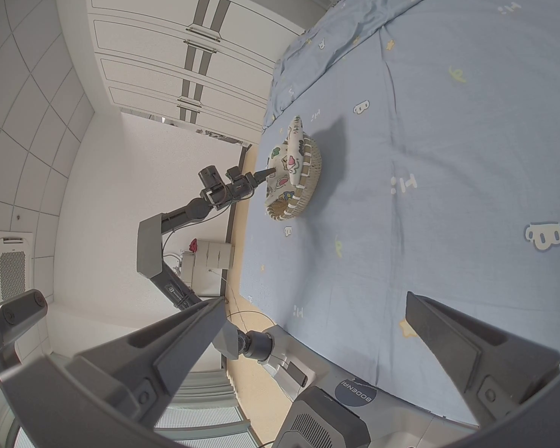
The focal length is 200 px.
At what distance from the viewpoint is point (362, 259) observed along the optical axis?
1.181 ft

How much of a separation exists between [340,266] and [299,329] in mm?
237

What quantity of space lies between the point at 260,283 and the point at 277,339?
27.4cm

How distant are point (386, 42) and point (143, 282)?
358.6cm

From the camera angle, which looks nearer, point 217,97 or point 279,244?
point 279,244

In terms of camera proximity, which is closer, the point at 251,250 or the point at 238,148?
the point at 251,250

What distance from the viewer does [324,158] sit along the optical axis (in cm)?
52.1

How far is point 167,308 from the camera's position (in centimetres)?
282.2

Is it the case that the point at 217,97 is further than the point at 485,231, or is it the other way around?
the point at 217,97

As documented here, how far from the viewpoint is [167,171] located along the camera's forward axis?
2751mm

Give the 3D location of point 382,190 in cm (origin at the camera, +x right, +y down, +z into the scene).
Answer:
(19.3, -6.2, 33.4)

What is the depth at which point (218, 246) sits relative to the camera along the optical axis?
2.982 m

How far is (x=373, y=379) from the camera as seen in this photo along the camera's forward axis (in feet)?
0.922

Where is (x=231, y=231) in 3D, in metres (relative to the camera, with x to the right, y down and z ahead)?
(-0.849, 0.133, 3.430)

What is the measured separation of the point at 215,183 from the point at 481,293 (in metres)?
0.590

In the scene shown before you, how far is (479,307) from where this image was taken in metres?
0.159

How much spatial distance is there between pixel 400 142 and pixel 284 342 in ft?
1.901

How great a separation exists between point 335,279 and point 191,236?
2965mm

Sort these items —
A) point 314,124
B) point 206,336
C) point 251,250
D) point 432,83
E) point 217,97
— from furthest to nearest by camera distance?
1. point 217,97
2. point 251,250
3. point 314,124
4. point 432,83
5. point 206,336

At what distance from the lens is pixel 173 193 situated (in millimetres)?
2816

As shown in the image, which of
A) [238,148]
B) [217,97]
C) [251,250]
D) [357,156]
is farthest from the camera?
[238,148]

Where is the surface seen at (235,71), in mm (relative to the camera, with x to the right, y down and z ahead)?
(-376, -1118, 1214)

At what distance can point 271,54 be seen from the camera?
1.034 m
